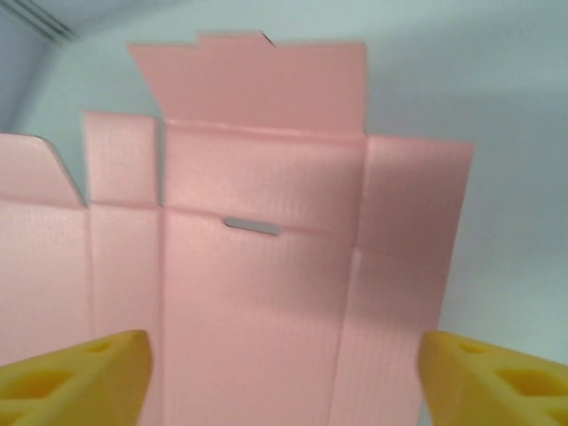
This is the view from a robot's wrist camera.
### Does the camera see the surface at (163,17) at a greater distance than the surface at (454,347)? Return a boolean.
True

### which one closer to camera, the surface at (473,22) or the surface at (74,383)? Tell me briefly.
Going with the surface at (74,383).

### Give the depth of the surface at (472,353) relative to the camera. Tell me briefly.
Close to 7.7 centimeters.

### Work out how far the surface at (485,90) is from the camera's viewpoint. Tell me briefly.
Maybe 23.0 centimeters.

